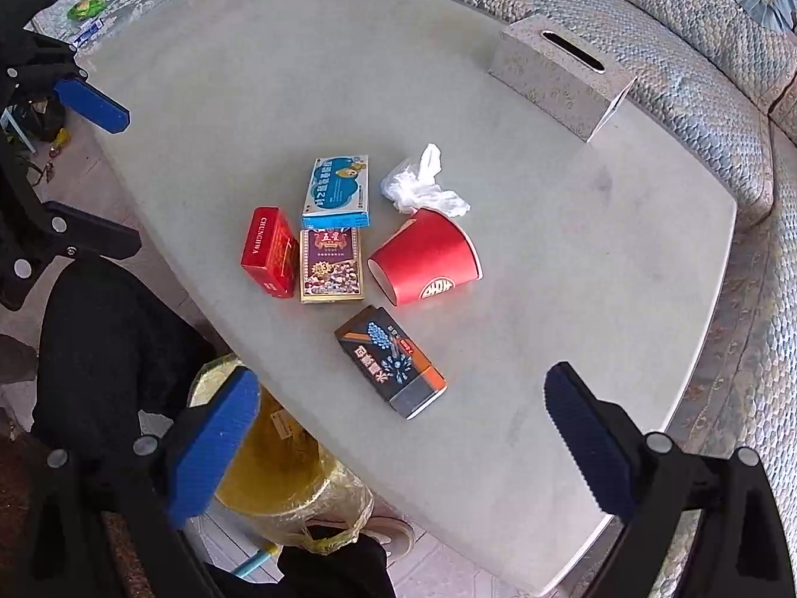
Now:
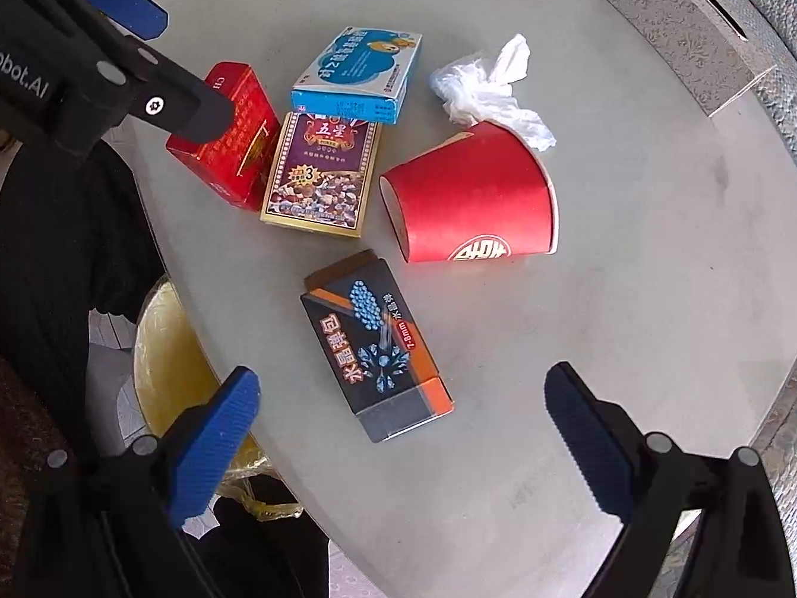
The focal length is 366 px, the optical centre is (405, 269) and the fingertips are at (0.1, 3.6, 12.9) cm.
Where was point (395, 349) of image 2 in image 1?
[402, 356]
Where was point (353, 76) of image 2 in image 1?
[337, 201]
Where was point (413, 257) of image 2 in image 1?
[399, 301]
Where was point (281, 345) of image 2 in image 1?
[330, 376]
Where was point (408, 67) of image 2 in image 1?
[367, 185]
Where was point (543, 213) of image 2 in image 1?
[468, 256]
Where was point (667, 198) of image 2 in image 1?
[559, 216]
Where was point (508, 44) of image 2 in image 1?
[425, 151]
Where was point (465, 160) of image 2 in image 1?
[415, 236]
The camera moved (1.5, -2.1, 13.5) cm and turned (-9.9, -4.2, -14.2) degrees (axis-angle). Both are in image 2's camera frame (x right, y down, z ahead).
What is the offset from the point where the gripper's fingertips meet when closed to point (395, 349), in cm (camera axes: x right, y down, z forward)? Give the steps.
Same point in image 1: (402, 356)
Lens distortion: small
Corrected for the turn = (402, 356) rotated by (9.9, 4.2, 14.2) degrees = (415, 292)
Disparity in y = 292 - 349 = -57 px
Pixels from centre = 292 - 269 = 23 px
Depth = (focal length × move down - pixels from centre × move ahead) / disparity = (366 × (-2.1) - 23 × 13.5) / (-57) = (-768.6 - 310.5) / (-57) = -1079.1 / (-57) = 18.9 cm
Right of the camera = (x - centre x) × depth / focal length = (395 - 405) × 18.9 / 366 = -0.5 cm
Down from the camera = (y - centre y) × depth / focal length = (349 - 269) × 18.9 / 366 = 4.1 cm
From the fingertips = (right, down, depth) - fingertips = (-0.5, 4.1, 18.9) - (0.1, 3.6, 12.9) = (-0.6, 0.5, 6.0) cm
Between the fingers? no
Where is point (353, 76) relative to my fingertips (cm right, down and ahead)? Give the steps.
Same point in image 1: (337, 201)
Lens distortion: too large to triangulate
Depth by eye ≈ 18.7 cm
Right of the camera ≈ -3.0 cm
Down from the camera ≈ -11.0 cm
From the fingertips = (right, down, depth) - fingertips = (-3.0, -11.0, 18.7) - (0.1, 3.6, 12.9) = (-3.1, -14.6, 5.8) cm
Between the fingers? no
